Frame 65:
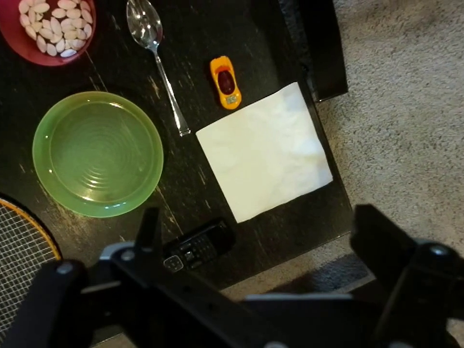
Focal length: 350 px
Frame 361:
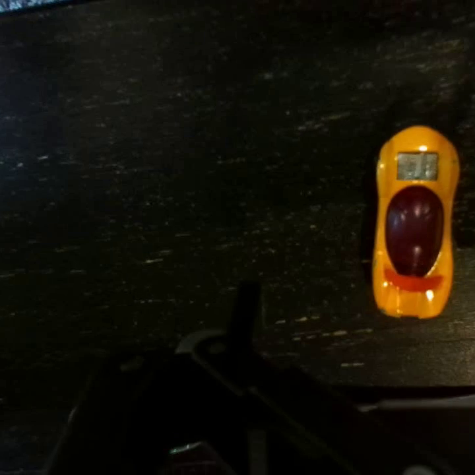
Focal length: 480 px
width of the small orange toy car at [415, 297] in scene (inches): 1.1
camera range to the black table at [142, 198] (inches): 8.2
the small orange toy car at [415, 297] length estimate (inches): 2.8
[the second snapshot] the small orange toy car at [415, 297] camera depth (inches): 7.0
